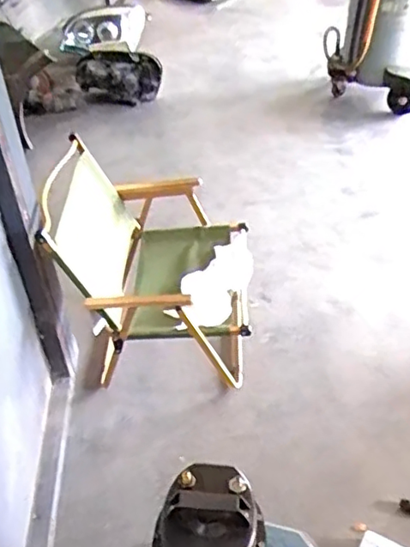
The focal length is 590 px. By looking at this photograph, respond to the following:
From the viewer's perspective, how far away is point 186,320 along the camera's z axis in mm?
1694

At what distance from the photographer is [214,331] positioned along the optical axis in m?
1.660

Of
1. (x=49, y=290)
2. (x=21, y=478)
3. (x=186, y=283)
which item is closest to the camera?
(x=21, y=478)

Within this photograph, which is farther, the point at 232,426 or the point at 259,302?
the point at 259,302

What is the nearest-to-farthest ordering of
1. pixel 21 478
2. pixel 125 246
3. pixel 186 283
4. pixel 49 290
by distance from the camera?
pixel 21 478 < pixel 49 290 < pixel 186 283 < pixel 125 246

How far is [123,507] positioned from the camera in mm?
1485

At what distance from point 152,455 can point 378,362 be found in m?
0.786

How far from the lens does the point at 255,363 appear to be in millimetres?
1939

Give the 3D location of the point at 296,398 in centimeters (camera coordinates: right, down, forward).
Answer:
(29.0, 39.5, 186.3)

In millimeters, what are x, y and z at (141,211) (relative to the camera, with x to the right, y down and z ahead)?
(-213, -204, 2026)

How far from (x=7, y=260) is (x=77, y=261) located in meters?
0.197

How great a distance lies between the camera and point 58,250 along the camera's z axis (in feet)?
4.958

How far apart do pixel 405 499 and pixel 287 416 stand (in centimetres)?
41.2

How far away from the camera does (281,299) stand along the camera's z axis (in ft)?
7.256

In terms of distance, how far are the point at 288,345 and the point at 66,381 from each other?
2.442 ft

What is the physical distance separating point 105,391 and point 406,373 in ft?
3.092

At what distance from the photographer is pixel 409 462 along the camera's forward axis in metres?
1.587

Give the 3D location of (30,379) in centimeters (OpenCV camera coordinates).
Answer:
(-46.9, 28.4, 155.8)

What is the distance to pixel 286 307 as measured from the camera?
215.6 centimetres

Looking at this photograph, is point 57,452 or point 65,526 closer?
point 65,526

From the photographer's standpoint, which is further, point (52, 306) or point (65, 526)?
point (52, 306)

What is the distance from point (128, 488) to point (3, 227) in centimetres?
74.8

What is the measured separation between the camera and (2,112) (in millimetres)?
1386
